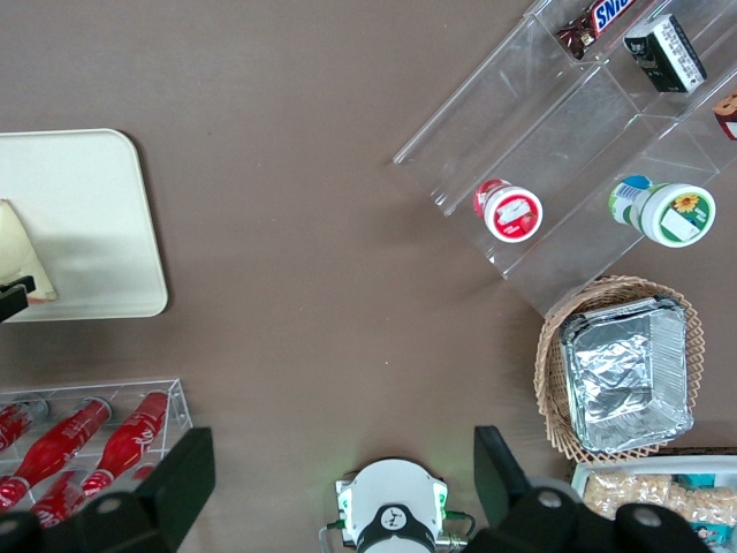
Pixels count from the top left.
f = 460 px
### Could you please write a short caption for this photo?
A robot's workspace seen from above, with snacks, drinks and containers set around its edges.

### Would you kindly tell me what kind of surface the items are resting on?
They are resting on a smooth, plain brownish-grey surface.

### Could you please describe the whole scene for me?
Several containers are arranged around a mostly empty brownish surface, including a clear divided holder with snacks and small tubs, a wicker basket with a foil-covered item, and a clear bin of red bottles. A pale tray holding a wrap or sandwich-like item sits on the left, and a white container with packaged goods is at the lower right. Black gripper parts and a white robot part are visible along the bottom.

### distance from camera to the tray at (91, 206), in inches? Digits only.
23.7

